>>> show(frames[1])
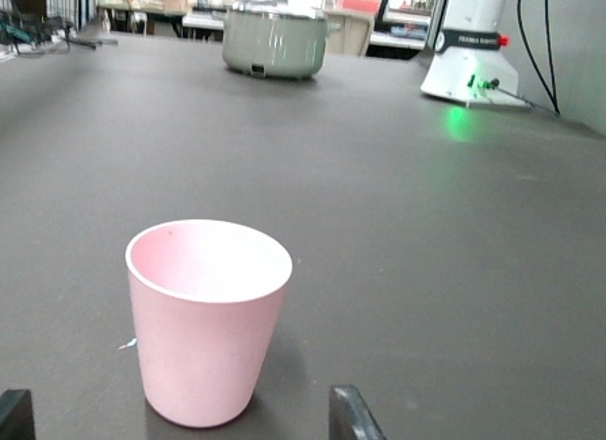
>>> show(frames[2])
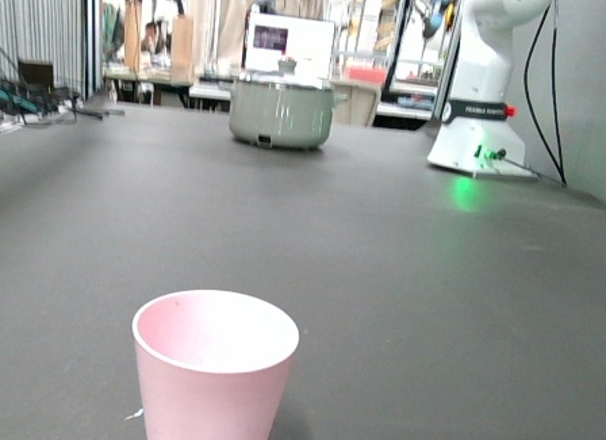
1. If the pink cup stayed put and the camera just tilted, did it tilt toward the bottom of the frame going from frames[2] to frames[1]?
yes
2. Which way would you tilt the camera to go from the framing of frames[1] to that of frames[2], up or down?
up
